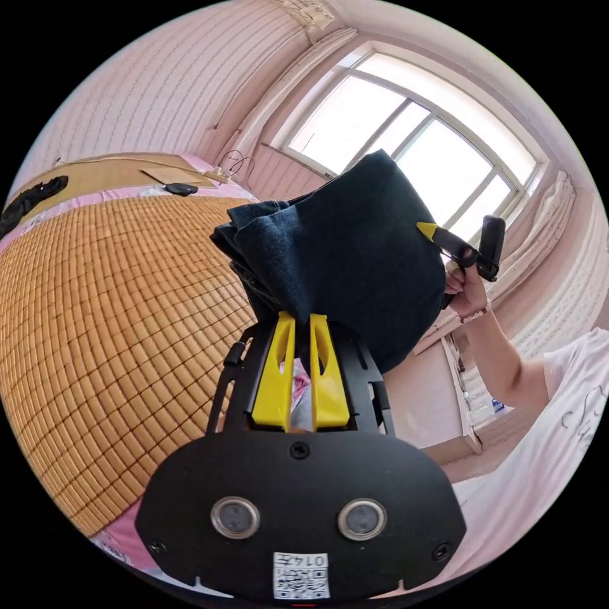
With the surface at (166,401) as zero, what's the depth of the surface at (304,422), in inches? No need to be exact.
From the viewpoint, the surface at (304,422) is farther than the surface at (166,401) by approximately 5 inches.

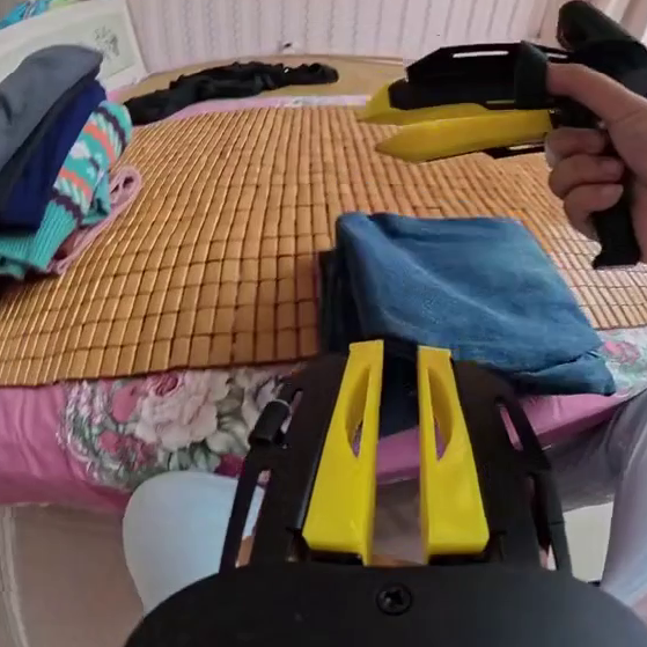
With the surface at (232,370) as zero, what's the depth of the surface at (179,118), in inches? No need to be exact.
From the viewpoint, the surface at (179,118) is farther than the surface at (232,370) by approximately 22 inches.

